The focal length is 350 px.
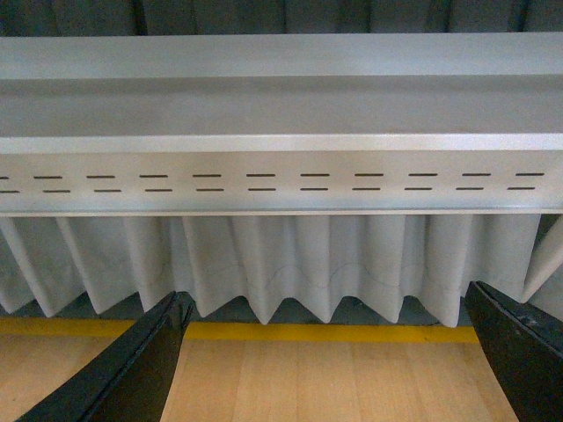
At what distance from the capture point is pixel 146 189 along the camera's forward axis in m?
0.666

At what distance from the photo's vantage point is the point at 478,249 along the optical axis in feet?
2.305

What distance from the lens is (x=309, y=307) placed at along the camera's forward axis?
732 millimetres

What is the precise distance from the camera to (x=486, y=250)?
2.248 ft

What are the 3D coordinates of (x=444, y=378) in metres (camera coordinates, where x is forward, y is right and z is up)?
(0.695, 0.326, -0.327)

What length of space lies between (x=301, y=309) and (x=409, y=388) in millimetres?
262

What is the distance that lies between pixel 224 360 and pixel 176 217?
0.321m

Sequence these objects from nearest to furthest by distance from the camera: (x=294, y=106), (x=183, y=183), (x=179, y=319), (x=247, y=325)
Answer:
(x=179, y=319), (x=294, y=106), (x=183, y=183), (x=247, y=325)

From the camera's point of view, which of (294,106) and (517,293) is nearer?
(294,106)

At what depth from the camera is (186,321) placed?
0.096 meters

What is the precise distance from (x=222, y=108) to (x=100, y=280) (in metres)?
0.471

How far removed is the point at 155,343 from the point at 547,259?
75.9 centimetres

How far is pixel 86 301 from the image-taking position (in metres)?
0.770

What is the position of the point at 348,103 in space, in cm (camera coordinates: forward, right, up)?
(48.2, 9.2, 15.5)

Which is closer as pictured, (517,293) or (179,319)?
(179,319)

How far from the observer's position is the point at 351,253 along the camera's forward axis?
0.748 m

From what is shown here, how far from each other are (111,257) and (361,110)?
0.639m

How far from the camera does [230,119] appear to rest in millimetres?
458

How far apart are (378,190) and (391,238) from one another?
0.323 feet

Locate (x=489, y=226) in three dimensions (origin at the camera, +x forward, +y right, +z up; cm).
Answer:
(67.6, 40.4, -2.2)

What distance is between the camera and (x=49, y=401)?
2.41 inches

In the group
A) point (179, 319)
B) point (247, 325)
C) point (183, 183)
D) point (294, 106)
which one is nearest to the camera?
point (179, 319)
